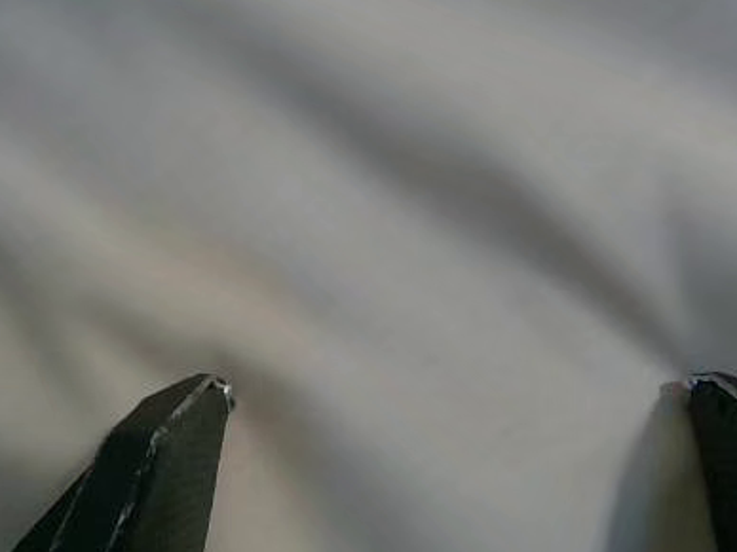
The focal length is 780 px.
From the viewpoint of this shot, is the spot at pixel (511, 238) under 20 cm away?
yep
Give an estimate of the distance between the spot at pixel (511, 238) and the blanket at pixel (437, 245). Tell me briefly.
Close to 1.1 cm.
camera distance: the spot at pixel (173, 488) less than the spot at pixel (367, 135)?
yep
Given the spot at pixel (223, 173) and the spot at pixel (491, 477), return the one closer to the camera. Tell me briefly.
Closer: the spot at pixel (491, 477)
Quick one: depth of the blanket at pixel (437, 245)? Tell me briefly.
11.4 cm or so.
What's the 3D distance the spot at pixel (323, 486) to the spot at pixel (223, 173)? Tell me briefly.
It comes to 5.1 cm.
What's the distance to the spot at pixel (323, 486) from the camera position? Tell me briefly.
10.5 cm from the camera.
